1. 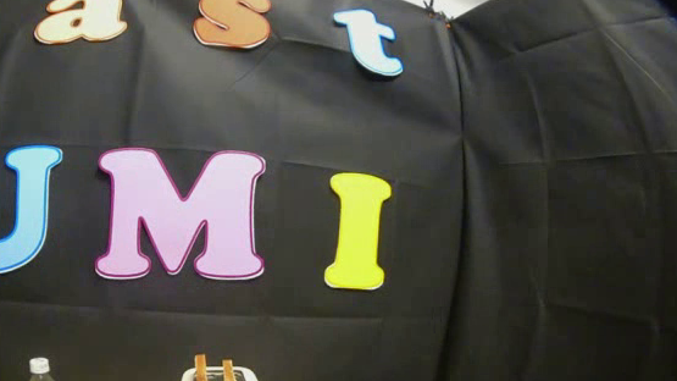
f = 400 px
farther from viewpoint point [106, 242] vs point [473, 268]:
Point [473, 268].
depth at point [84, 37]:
74.6 centimetres.
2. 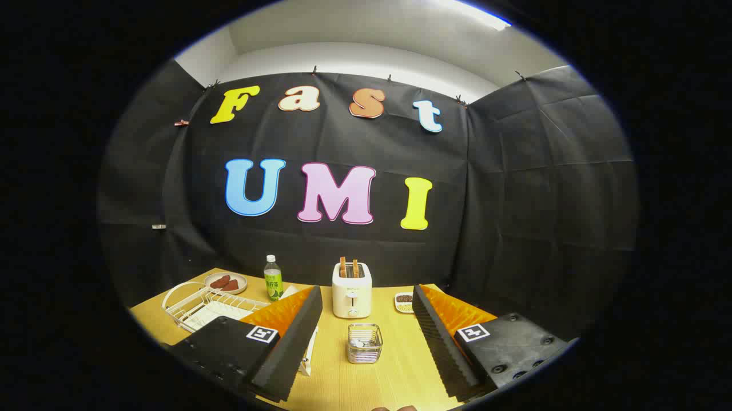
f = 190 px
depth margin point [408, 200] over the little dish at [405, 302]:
30.3 centimetres.
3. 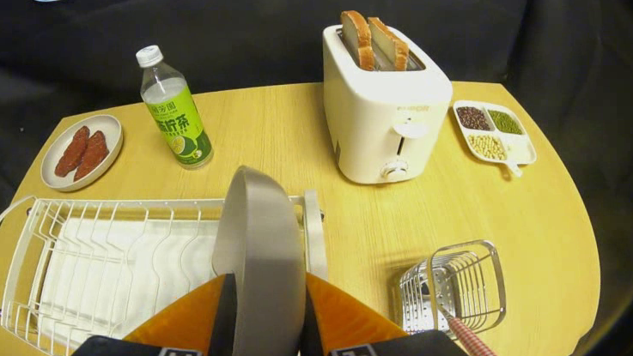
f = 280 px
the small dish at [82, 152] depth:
37.0 centimetres.
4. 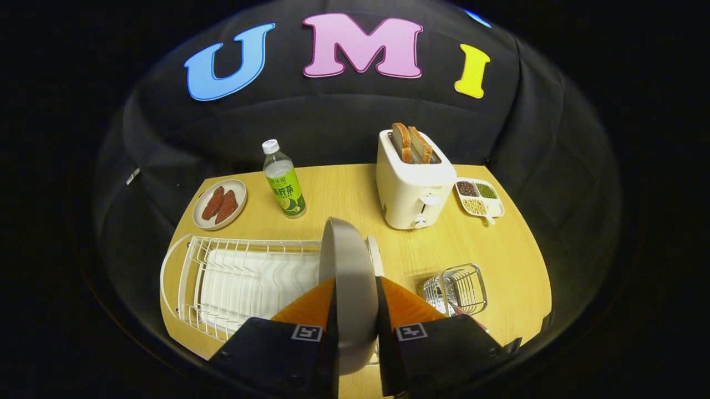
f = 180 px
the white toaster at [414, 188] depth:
28.4 centimetres.
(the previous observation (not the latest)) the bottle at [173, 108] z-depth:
28.8 centimetres.
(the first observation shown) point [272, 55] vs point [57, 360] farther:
Point [272, 55].
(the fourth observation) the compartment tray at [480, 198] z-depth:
43.8 centimetres.
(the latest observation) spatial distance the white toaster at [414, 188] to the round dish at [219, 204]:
49.0 centimetres.
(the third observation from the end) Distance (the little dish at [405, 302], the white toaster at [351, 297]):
25.1 centimetres.
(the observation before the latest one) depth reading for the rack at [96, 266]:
25.7 centimetres.
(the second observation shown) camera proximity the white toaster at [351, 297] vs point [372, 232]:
The white toaster at [351, 297].
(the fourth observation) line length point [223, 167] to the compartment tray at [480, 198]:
87.9 centimetres.
